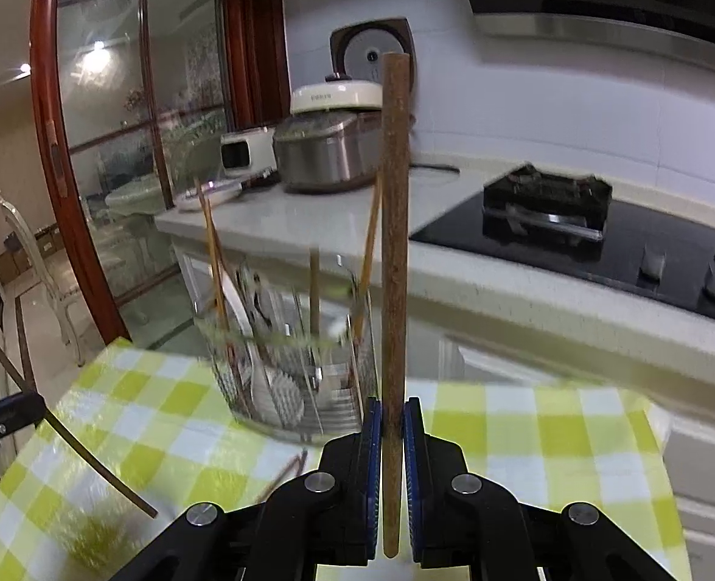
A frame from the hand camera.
### please estimate depth for the black gas hob at column 630, row 245
Use a full sentence.
The distance from the camera to the black gas hob at column 630, row 245 comes out to 46.7 centimeters.

### Between the surface at column 712, row 280 and the surface at column 328, row 514, which is at greater depth? Use a full sentence.
Out of the surface at column 712, row 280 and the surface at column 328, row 514, the one further from the camera is the surface at column 712, row 280.

### What's the distance from my viewpoint to the surface at column 578, row 376? Use a full sentence.
Along the camera's viewing axis, the surface at column 578, row 376 is 40.2 centimeters out.

### Is the surface at column 143, row 144 nearer than 150 centimeters to the camera or not? (Y/N)
Y

### Compare the depth of the surface at column 420, row 374 and the surface at column 633, row 350; which is closer to the camera? Use a full sentence.
Between the surface at column 420, row 374 and the surface at column 633, row 350, the one more in the foreground is the surface at column 633, row 350.

### depth from camera for the surface at column 639, row 78
Use a full sentence.
Seen from the camera, the surface at column 639, row 78 lies at a depth of 56.7 centimeters.

